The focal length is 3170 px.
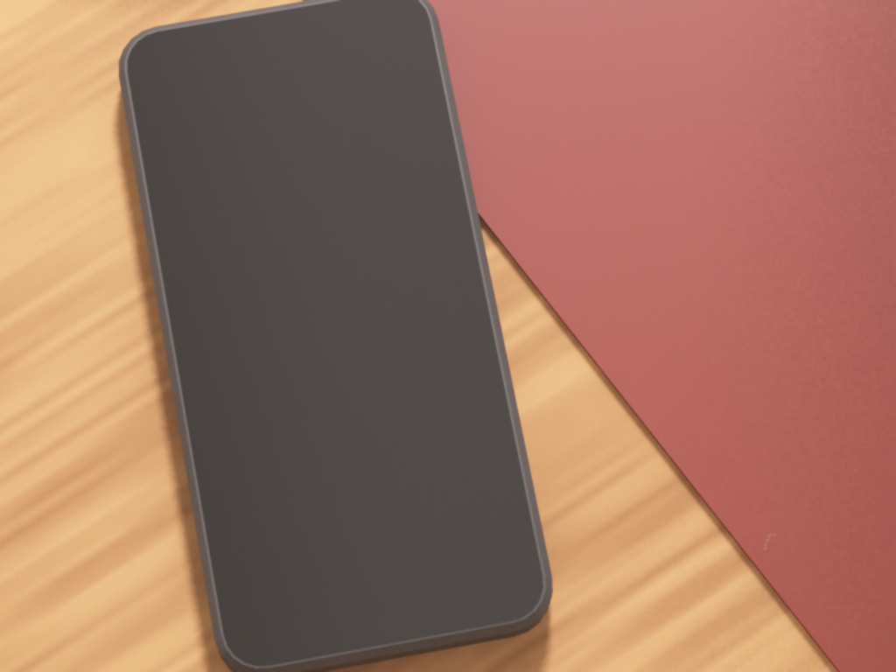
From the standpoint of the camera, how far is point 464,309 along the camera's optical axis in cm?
65.7

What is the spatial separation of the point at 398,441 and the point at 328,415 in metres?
0.015

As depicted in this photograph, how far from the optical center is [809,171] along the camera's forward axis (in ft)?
2.216

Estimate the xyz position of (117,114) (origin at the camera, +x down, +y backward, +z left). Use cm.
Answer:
(-4.8, -68.0, 7.1)

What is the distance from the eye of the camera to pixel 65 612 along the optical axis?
647 millimetres

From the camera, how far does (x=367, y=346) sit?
0.654 meters

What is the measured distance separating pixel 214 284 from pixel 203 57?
51 mm

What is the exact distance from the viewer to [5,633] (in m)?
0.645

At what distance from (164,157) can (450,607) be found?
11.4cm

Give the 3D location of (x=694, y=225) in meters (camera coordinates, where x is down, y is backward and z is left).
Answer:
(-0.023, -0.672, -0.052)

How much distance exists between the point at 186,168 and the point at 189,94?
0.66 inches

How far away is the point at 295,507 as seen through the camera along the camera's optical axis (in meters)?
0.644

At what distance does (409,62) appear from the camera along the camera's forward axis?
673mm

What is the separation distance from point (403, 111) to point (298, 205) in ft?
0.100

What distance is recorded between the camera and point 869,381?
661 millimetres

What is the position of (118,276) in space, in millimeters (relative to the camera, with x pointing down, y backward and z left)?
(-12, -669, 70)

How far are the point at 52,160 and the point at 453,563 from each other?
4.91 inches

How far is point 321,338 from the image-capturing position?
0.655m
